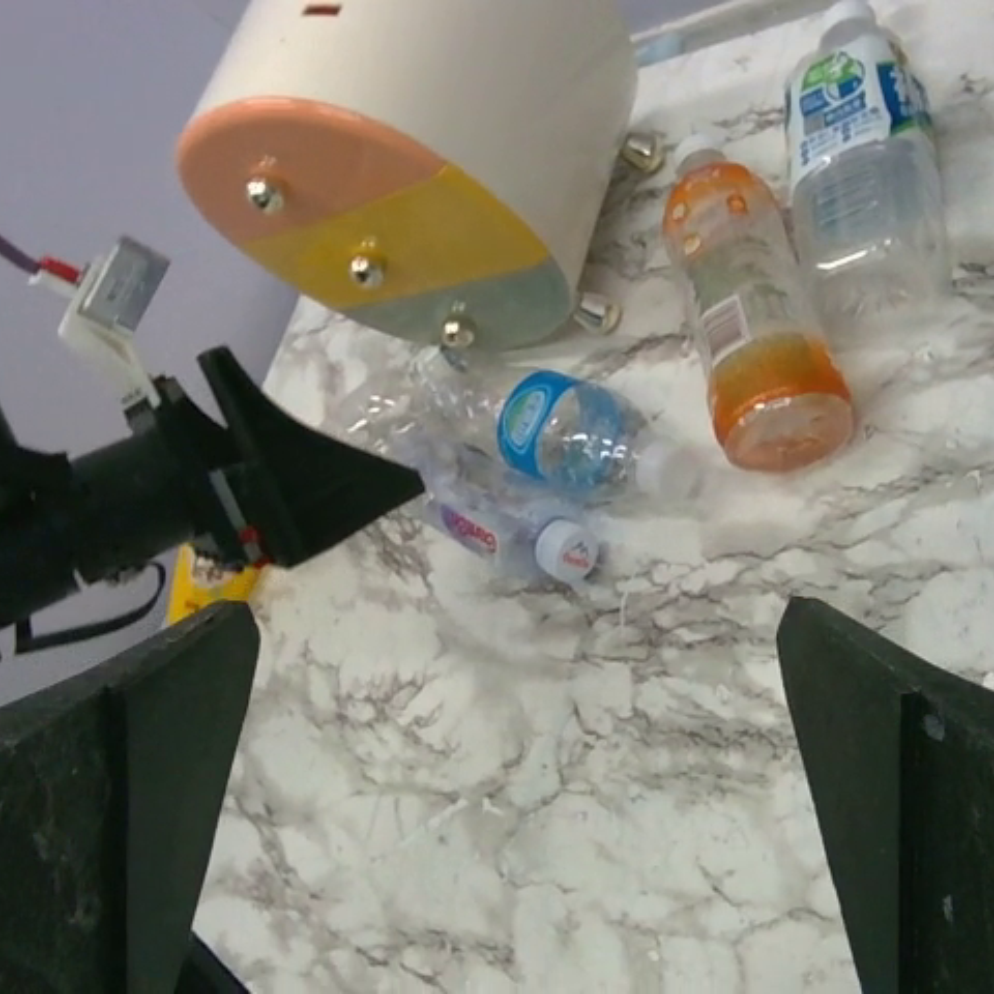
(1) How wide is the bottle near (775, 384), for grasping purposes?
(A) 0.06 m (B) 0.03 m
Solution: A
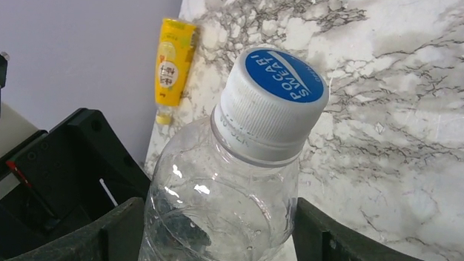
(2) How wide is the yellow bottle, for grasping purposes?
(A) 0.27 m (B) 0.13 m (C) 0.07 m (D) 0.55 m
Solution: C
